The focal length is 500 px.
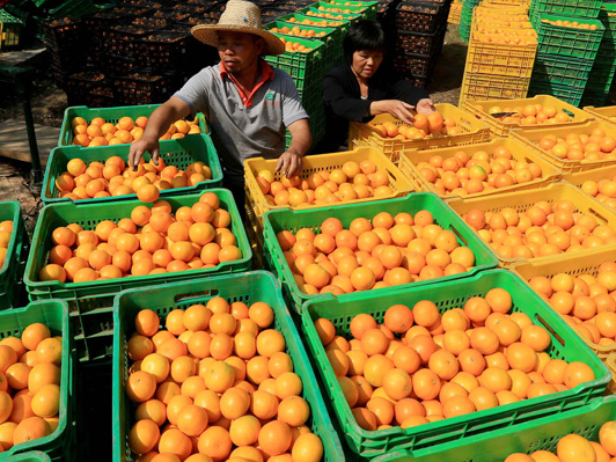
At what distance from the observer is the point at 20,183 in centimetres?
664

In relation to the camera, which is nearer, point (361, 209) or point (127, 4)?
point (361, 209)

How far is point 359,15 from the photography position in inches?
345

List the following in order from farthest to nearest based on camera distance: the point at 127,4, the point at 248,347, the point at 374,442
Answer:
the point at 127,4 > the point at 248,347 > the point at 374,442

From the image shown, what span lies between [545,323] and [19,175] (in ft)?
22.3

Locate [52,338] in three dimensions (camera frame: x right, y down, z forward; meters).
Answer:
(-1.28, 0.55, 2.56)

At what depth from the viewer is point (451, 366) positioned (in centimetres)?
255

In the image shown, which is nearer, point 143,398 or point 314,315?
point 143,398

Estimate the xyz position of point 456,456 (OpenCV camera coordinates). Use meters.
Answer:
(0.63, 0.96, 2.08)

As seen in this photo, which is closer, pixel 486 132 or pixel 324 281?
pixel 324 281

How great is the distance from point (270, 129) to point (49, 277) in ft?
7.60

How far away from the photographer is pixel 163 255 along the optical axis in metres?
3.25

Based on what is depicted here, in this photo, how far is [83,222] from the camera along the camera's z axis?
3.62 meters

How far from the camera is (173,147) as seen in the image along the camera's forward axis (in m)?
4.56

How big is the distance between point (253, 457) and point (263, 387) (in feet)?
1.18

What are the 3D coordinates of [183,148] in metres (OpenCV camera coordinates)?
(-1.12, -0.74, 4.60)

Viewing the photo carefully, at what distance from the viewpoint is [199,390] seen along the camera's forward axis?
2.38 metres

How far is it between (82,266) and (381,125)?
2989mm

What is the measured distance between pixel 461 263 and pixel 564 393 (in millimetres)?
1125

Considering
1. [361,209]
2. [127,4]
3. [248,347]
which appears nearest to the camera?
[248,347]

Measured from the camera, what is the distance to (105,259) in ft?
10.4

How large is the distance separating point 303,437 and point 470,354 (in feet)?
3.46

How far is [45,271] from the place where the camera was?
2.90m
